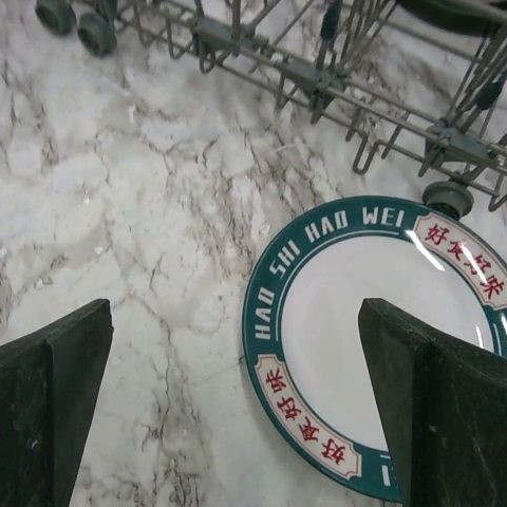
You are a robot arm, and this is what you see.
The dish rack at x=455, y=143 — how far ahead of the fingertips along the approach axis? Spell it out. thirteen centimetres
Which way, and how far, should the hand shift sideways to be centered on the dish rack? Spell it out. thirteen centimetres to the right
